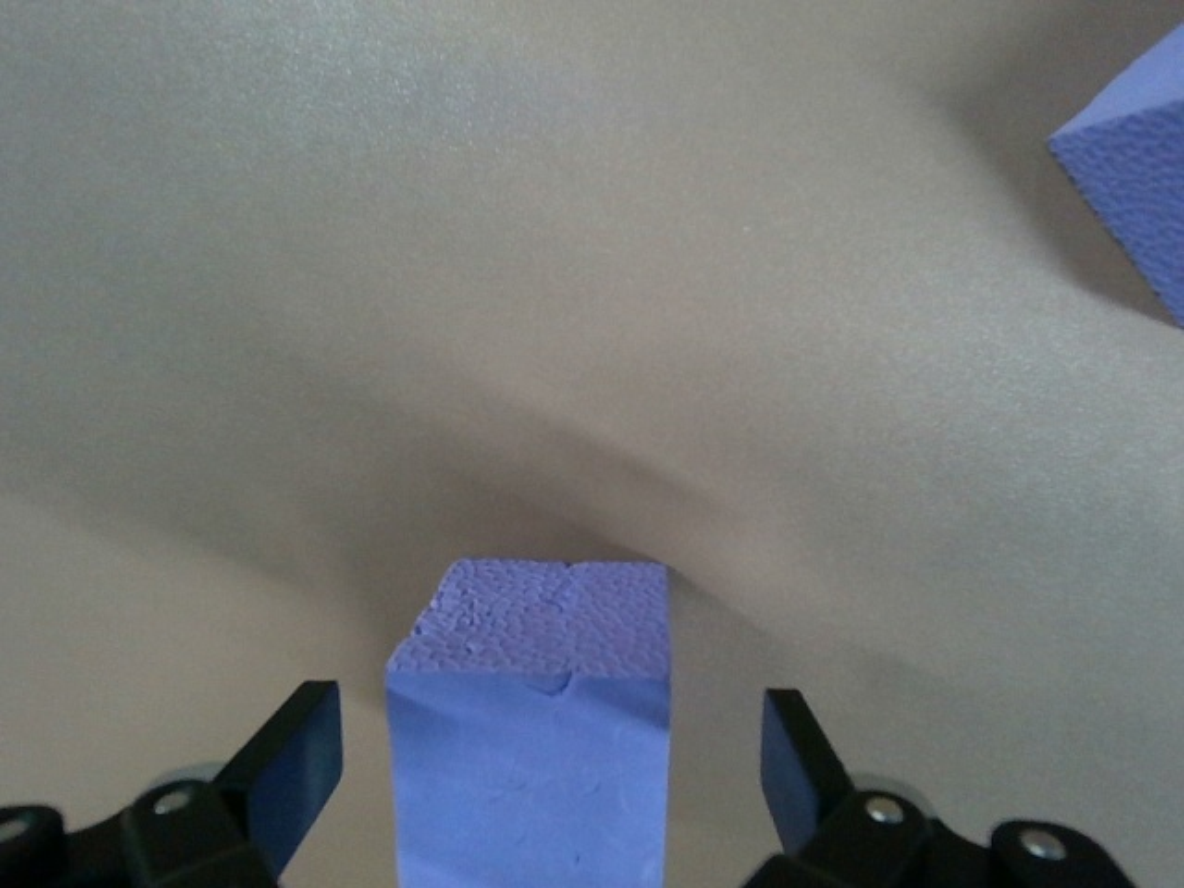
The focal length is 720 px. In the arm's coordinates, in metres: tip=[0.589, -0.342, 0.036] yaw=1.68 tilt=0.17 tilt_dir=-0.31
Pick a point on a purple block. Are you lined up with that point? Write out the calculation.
Purple block: pixel (531, 742)
Where the gripper would land: (552, 722)
Error right in the picture: about -0.001 m
Error up in the picture: about 0.005 m, ignoring height (the point only appears below the landing spot because of the viewpoint)
Picture right, in the arm's axes = (cos(yaw), sin(yaw)) = (cos(1.68), sin(1.68)) = (-0.109, 0.994)
Picture up, in the arm's axes = (-sin(yaw), cos(yaw)) = (-0.994, -0.109)
Move = error right * picture right + error up * picture up = -0.001 * (-0.109, 0.994) + 0.005 * (-0.994, -0.109) = (-0.005, -0.002) m
New position = tip + move = (0.589, -0.342) + (-0.005, -0.002) = (0.584, -0.344) m
Distance to move = sqrt((-0.005)^2 + (-0.002)^2) = 0.005 m
Lined up (within 0.02 m)? 0.005 < 0.02, so yes
